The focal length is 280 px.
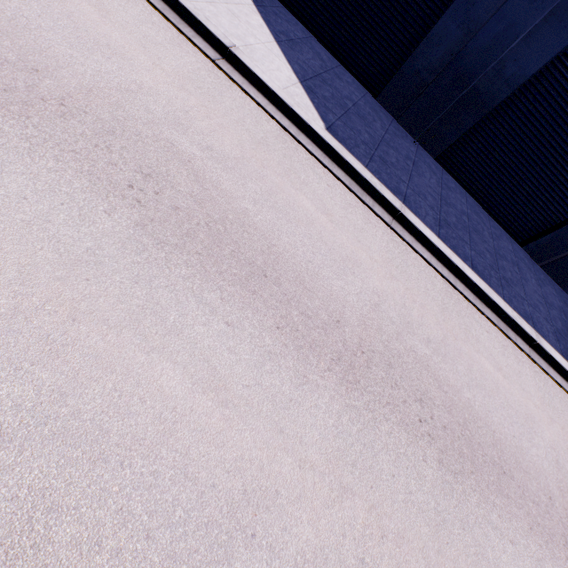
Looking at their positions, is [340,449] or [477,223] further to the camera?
[477,223]

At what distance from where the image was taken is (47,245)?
2637 millimetres

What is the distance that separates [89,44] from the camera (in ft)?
13.5

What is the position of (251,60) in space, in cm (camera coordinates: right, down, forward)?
(-69, -474, 604)

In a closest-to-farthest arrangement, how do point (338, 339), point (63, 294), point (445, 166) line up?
point (63, 294)
point (338, 339)
point (445, 166)

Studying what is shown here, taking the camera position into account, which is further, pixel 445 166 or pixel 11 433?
pixel 445 166

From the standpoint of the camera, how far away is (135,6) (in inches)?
205

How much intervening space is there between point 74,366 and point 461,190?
1209cm

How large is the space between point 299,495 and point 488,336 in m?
5.99

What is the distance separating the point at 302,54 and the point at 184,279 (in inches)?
320

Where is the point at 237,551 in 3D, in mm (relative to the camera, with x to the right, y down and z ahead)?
(-382, 2195, 2330)

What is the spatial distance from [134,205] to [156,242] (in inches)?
21.1

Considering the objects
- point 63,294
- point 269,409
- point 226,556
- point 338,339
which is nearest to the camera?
point 226,556

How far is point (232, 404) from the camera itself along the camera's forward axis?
2848mm

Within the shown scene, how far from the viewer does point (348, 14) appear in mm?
9086

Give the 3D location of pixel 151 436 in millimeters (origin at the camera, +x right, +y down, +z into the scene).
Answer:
(-1113, 1277, 2383)

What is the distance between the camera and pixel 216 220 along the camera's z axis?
3.85 m

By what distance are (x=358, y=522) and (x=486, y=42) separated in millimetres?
11562

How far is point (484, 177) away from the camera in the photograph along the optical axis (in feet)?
34.2

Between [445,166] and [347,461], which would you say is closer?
[347,461]

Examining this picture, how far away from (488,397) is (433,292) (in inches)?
86.6

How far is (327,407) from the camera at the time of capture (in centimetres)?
342

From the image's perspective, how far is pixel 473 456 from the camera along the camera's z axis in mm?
4379
